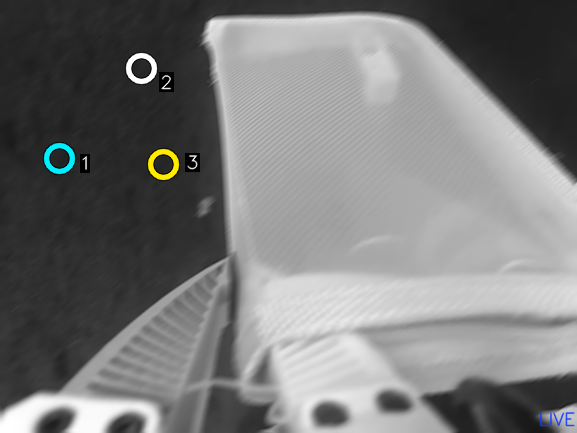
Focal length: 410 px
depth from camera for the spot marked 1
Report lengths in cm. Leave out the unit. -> 30.4
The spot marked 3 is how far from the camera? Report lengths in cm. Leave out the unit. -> 30.1
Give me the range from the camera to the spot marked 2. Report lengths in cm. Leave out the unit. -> 31.2
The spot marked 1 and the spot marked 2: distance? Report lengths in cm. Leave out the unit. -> 9.2
